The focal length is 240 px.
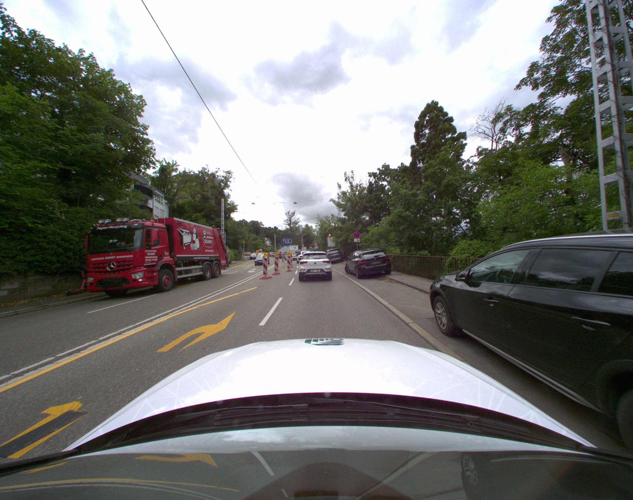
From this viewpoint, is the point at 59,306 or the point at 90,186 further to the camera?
the point at 90,186

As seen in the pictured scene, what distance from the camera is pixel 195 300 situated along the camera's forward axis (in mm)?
8023

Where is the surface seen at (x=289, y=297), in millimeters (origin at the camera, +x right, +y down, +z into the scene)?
(-1064, 1618, 7949)

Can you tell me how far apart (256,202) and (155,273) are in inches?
954

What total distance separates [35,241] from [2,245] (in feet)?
2.98

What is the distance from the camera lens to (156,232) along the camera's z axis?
35.1 feet

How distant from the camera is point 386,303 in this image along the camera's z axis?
21.1 feet

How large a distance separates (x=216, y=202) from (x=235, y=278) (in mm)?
41441

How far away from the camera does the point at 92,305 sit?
8.73 m

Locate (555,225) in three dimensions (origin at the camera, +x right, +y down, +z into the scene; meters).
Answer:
(7.83, -0.75, 7.91)

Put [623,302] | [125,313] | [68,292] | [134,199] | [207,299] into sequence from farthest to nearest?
[134,199] → [68,292] → [207,299] → [125,313] → [623,302]

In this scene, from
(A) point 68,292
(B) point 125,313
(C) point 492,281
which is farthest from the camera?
(A) point 68,292

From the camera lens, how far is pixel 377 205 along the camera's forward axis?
2827 cm

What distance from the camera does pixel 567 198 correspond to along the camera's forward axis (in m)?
7.10

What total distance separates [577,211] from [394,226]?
1006 centimetres

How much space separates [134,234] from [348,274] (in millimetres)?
11687

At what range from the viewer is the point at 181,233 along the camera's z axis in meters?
12.4

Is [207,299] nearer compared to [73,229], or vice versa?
[207,299]

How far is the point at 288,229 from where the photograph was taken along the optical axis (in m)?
75.6

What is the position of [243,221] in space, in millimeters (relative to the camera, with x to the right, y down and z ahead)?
(-19826, -6779, 60928)

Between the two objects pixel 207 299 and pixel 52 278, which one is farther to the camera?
pixel 52 278

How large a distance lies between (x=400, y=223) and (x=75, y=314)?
52.8ft

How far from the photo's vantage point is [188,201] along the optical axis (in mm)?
45364
